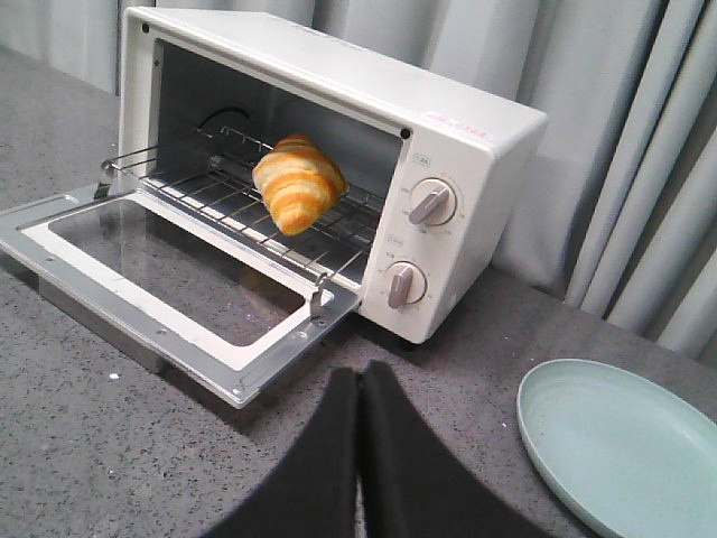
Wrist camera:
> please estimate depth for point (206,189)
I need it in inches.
23.1
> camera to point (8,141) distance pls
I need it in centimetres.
64.9
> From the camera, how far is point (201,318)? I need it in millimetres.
464
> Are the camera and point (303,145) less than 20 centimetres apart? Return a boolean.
False
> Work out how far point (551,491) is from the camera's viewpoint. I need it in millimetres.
398
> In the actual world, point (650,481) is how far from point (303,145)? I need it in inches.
15.8
